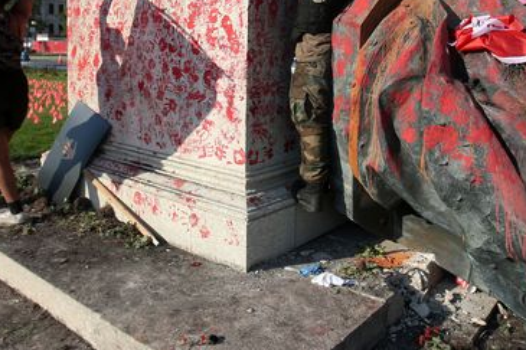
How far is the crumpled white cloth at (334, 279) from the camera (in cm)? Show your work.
Endpoints: (311, 277), (351, 284)
Physical size ~ 24.2 cm
Apparent size = sqrt((351 - 311)**2 + (284 - 277)**2) = 41 px
Focal length ~ 520 px
Distance = focal length * physical size / apparent size = 520 * 24.2 / 41 = 306.9 cm
